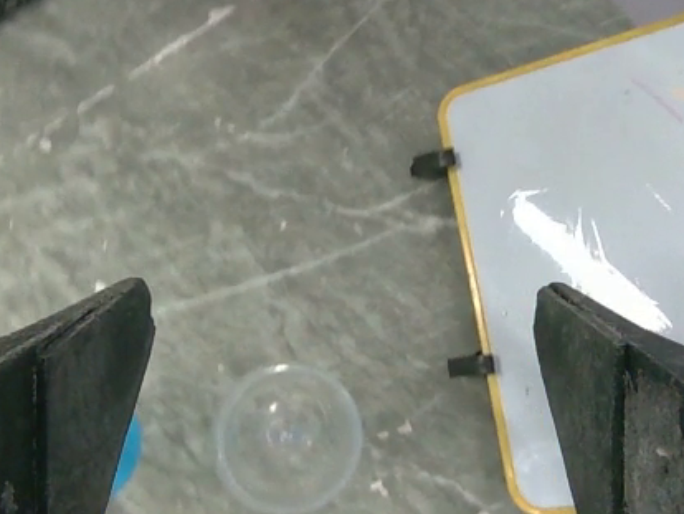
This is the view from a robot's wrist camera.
Q1. Find the distance between the point at x=410, y=119 and the camera. Report lengths in centimetres.
A1. 50.0 cm

Q2. Camera-to-point at x=427, y=210 range in centimetres?
A2. 48.4 cm

Q3. Is the point at x=385, y=452 further back in the scene than the point at x=608, y=466?
A3. yes

